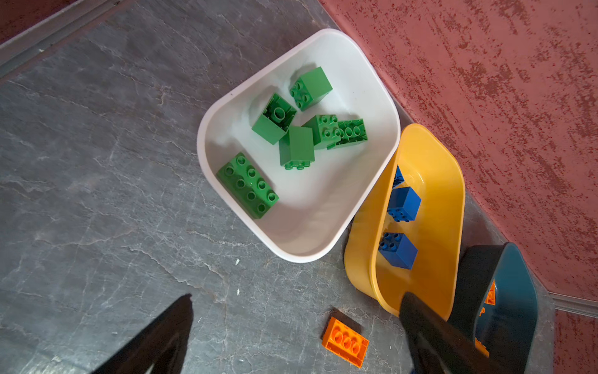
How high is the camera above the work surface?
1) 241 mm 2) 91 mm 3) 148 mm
1
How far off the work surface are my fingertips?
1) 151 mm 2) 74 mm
1
